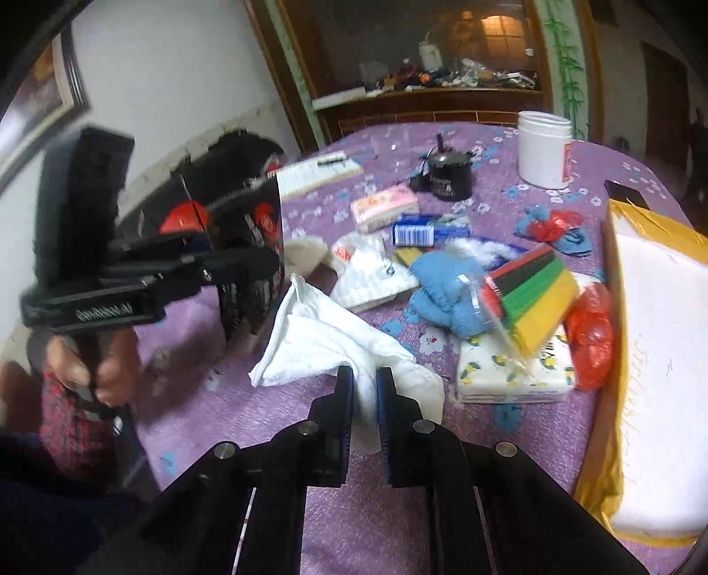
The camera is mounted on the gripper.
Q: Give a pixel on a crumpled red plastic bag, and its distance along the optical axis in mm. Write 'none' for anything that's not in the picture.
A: (593,336), 115 millimetres
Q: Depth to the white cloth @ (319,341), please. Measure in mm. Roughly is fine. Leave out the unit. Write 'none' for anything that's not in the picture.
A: 132
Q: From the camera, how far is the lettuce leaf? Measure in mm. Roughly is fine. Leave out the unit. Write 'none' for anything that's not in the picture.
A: none
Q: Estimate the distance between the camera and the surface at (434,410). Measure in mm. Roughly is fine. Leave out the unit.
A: 119
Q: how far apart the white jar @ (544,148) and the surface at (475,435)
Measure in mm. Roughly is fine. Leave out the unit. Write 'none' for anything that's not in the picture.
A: 364
